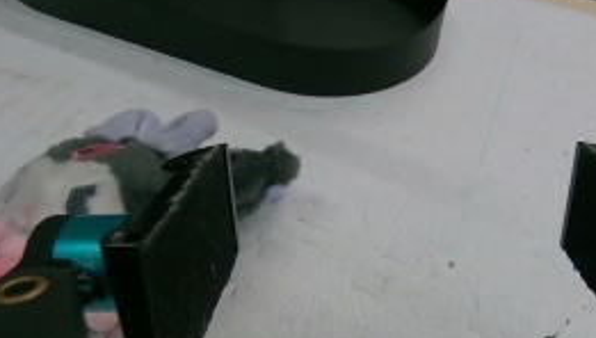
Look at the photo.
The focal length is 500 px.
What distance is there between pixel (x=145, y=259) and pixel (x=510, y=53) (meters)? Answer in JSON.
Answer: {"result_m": 0.295}
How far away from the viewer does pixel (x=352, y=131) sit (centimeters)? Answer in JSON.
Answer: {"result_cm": 25.2}
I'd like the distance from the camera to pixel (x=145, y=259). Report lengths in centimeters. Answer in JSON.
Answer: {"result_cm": 7.3}
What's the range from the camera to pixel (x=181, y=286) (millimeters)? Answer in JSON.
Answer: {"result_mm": 84}
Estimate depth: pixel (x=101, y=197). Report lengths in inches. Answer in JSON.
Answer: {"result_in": 5.9}
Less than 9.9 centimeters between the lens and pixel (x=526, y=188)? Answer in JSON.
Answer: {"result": false}
